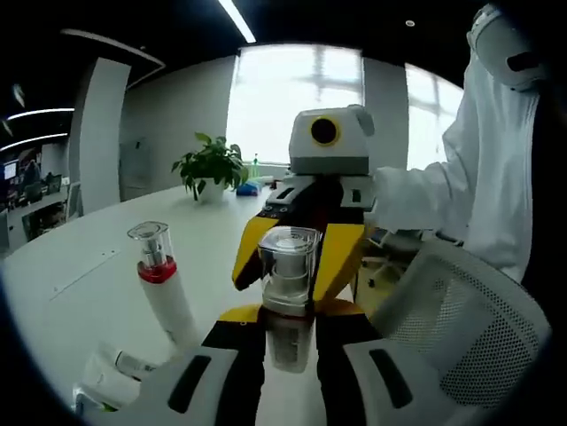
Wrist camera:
For this image, is the camera closer to the surface at (228, 59) or not, when compared with the surface at (140, 299)? nope
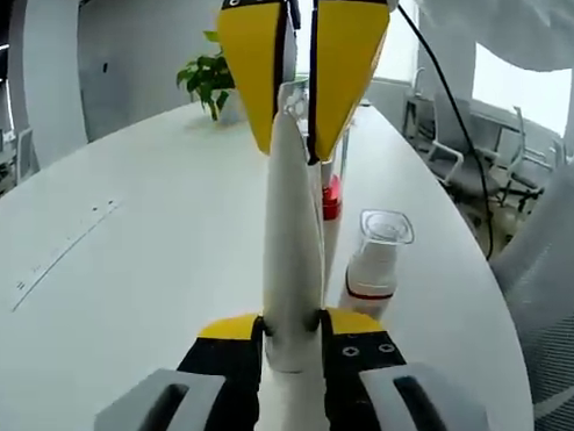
For this image, is the camera closer to the surface at (121, 67) or not, when compared with the surface at (128, 352)? nope
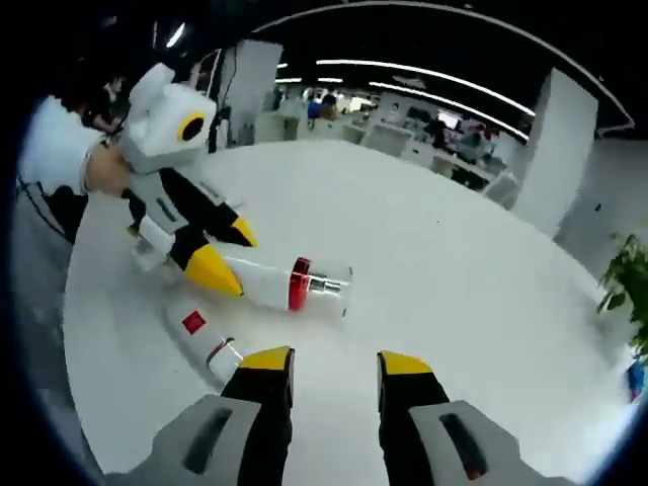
For this image, is the camera closer to the surface at (242, 131) or not, when compared with the surface at (360, 355)? nope
